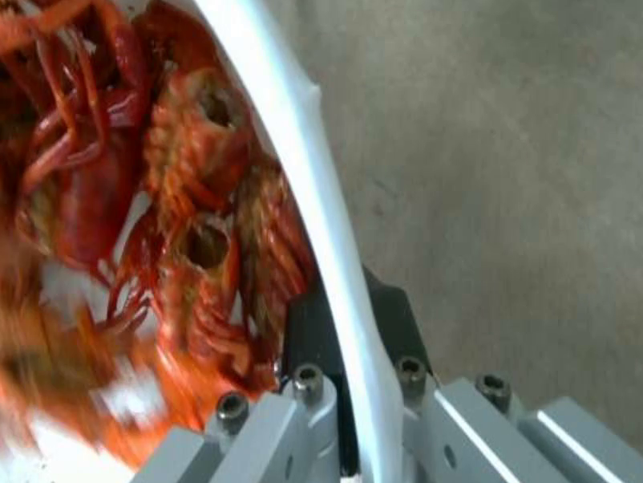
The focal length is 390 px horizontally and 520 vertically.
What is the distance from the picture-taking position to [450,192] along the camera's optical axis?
978mm

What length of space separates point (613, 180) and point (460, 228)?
30.6 centimetres

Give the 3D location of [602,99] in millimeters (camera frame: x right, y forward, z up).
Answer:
(537, 772, 204)

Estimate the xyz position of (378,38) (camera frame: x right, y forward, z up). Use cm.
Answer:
(14.9, 103.1, 39.4)

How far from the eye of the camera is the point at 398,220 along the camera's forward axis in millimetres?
1077

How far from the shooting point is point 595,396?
83.7cm

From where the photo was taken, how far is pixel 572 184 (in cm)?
81.8

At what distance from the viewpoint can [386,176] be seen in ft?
3.55

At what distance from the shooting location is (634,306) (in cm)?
77.8

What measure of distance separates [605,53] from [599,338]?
1.377 feet

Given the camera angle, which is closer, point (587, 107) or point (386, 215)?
point (587, 107)

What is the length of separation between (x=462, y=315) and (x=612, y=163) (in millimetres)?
398

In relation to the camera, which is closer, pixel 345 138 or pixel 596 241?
pixel 596 241

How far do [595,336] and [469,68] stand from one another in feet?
1.65

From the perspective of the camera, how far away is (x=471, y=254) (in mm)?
969

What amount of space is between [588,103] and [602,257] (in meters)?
0.23

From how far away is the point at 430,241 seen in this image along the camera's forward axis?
102.9 cm

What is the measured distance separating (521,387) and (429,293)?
10.54 inches

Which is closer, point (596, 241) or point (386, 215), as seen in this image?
point (596, 241)

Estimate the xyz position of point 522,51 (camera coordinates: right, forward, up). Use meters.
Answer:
(0.420, 0.840, 0.297)

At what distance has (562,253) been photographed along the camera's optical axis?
2.775 ft
